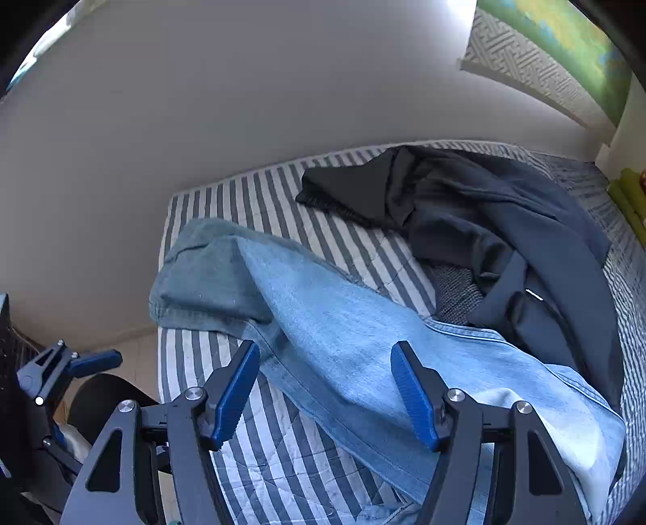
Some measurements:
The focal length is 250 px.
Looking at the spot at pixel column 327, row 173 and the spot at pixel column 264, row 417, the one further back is the spot at pixel column 327, row 173.
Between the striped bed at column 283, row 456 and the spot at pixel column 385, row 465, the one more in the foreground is the spot at pixel column 385, row 465.
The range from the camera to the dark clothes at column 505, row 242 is 193 mm.
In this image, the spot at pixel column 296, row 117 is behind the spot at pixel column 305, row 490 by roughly 180 mm.
